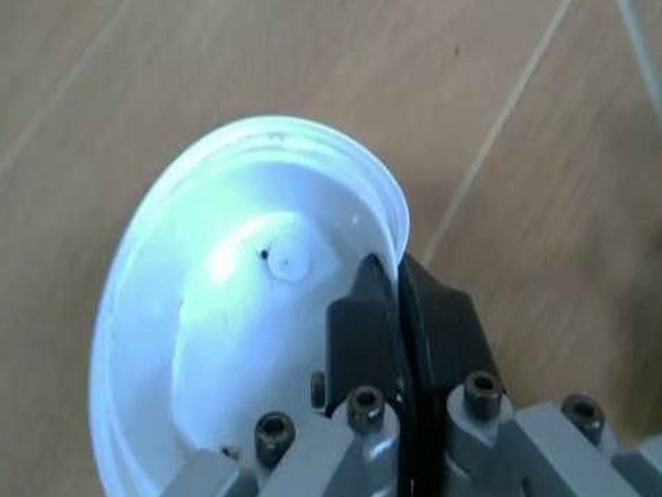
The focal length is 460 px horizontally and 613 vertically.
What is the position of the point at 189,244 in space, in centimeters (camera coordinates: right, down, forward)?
(-4.1, -0.1, 13.4)

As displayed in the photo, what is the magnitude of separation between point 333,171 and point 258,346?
1.74 inches

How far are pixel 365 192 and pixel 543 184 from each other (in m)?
0.069

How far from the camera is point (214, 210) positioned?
0.135 m

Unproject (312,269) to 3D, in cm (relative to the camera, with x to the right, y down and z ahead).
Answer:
(-0.5, 0.5, 13.6)

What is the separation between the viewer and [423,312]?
10.9 cm

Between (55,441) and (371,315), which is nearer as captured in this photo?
(371,315)

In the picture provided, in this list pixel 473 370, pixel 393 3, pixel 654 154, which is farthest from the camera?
pixel 393 3

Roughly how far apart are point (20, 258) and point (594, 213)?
214mm

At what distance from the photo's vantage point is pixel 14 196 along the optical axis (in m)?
0.188

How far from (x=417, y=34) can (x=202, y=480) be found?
0.154 meters

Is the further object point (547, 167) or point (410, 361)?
point (547, 167)

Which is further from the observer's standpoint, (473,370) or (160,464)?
(160,464)

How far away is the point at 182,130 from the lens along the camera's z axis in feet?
0.609

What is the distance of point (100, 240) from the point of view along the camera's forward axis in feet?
0.577

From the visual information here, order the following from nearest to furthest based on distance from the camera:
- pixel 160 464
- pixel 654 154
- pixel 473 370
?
pixel 473 370, pixel 160 464, pixel 654 154

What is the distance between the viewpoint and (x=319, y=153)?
5.24 inches

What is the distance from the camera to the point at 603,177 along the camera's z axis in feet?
0.503

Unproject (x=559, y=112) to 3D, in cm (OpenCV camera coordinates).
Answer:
(8.4, -3.7, 16.3)

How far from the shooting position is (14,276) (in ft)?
0.580

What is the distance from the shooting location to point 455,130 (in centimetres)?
16.7

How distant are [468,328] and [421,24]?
4.47 inches

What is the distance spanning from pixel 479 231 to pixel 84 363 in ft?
0.473
